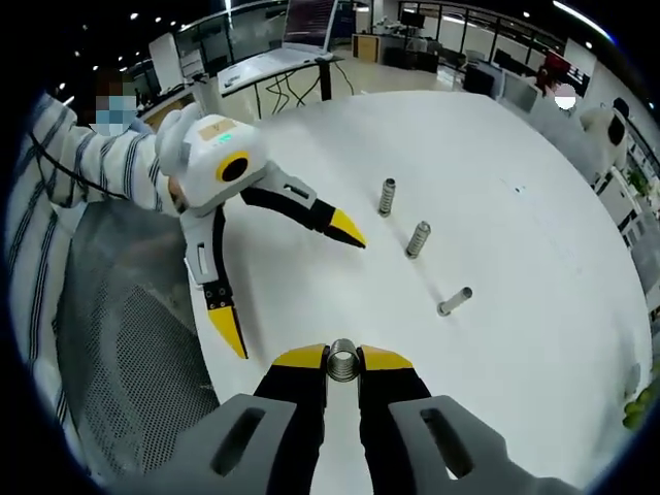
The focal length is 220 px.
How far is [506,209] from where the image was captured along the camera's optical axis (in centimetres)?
29.0

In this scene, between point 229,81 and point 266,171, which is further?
point 229,81

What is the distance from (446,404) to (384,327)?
167 millimetres

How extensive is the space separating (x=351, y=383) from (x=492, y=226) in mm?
293

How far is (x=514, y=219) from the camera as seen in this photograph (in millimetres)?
280

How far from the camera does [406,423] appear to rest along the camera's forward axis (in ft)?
0.150

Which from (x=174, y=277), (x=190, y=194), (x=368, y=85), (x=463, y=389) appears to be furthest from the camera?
(x=368, y=85)

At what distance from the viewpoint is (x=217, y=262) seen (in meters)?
0.160

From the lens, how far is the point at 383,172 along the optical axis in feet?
1.084

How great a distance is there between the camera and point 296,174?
13.18 inches

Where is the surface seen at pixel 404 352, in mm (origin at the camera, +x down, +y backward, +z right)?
(103, -200, 68)

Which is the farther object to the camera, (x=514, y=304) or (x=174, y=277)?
(x=174, y=277)

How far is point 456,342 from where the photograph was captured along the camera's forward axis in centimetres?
19.9

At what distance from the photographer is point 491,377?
0.172m

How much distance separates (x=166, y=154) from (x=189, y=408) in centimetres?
26.0

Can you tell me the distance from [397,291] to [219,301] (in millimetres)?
180

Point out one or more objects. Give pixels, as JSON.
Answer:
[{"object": "spring", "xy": [340, 361]}]

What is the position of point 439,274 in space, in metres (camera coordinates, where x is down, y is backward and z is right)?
(0.027, -0.240, 0.121)
